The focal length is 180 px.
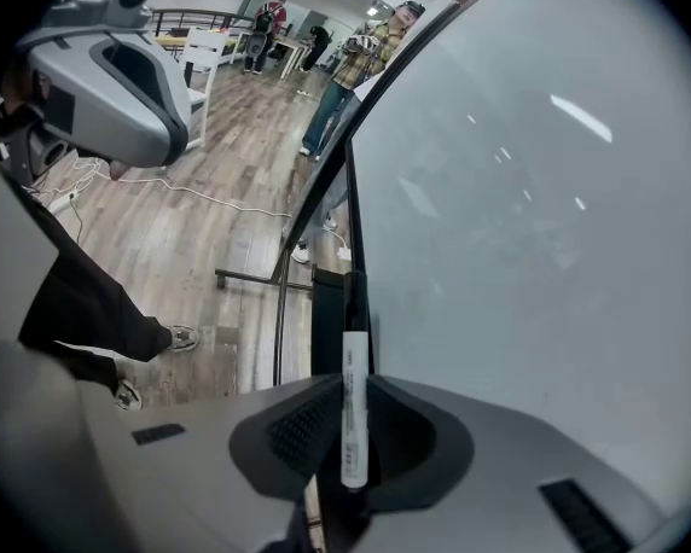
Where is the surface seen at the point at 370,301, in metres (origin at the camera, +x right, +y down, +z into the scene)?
(0.022, 0.022, 0.163)

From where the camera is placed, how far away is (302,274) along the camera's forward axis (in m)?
1.09

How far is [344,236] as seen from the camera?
1.40 m

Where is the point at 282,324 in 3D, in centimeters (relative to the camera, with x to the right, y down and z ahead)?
(-20.1, 14.9, 54.7)

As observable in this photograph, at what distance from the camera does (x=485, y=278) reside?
7.9 centimetres

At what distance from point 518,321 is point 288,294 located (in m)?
1.02

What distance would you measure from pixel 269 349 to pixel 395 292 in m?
0.88

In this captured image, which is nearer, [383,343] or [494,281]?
[494,281]

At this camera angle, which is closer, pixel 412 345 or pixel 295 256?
pixel 412 345

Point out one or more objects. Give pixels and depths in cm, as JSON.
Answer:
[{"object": "whiteboard marker", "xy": [354, 436], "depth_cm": 9.5}]

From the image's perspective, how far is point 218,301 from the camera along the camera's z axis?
0.80m

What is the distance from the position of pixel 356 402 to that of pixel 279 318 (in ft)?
1.64

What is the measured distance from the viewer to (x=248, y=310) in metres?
0.85

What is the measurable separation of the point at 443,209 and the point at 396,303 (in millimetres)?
75

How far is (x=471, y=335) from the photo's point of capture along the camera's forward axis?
0.08m

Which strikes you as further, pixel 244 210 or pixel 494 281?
pixel 244 210

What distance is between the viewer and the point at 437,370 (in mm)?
90

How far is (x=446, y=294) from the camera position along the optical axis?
98 mm
